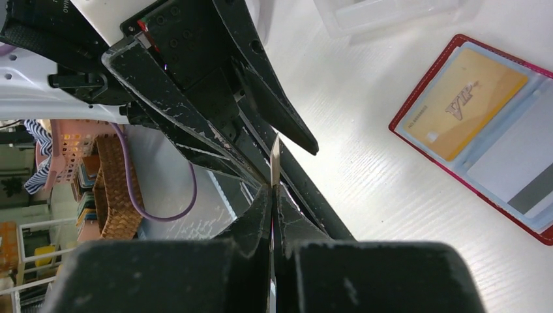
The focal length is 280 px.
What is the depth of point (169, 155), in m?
0.63
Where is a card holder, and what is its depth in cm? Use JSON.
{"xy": [473, 119], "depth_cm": 23.8}
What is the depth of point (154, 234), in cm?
70.3
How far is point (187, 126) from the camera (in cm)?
16.8
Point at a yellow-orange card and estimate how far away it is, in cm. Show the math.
Position in the image: (477, 85)
Opposite edges: (437, 77), (487, 122)
Size in the image = √((487 − 437)² + (122 − 77)²) = 67 px
Actual size ≈ 5.6 cm
Depth = focal length × actual size / size in the image = 280 × 5.6 / 67 = 23.4 cm
